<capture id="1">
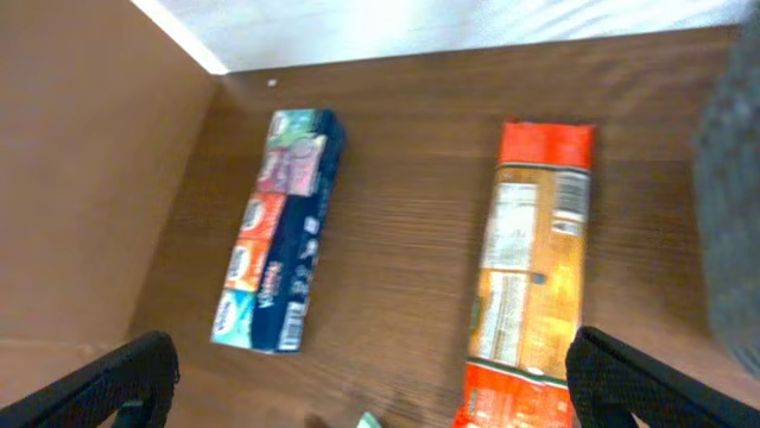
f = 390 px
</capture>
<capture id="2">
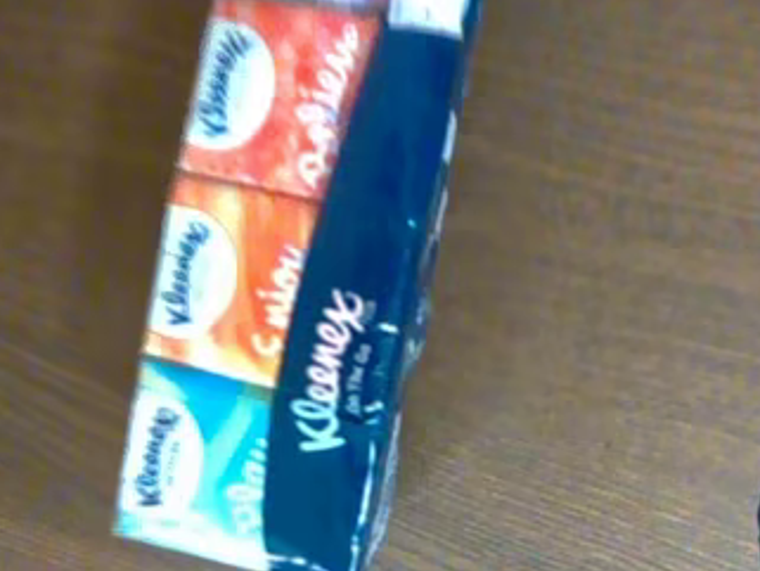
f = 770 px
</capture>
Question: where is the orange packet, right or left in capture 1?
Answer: Right.

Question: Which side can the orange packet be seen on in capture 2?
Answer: Left.

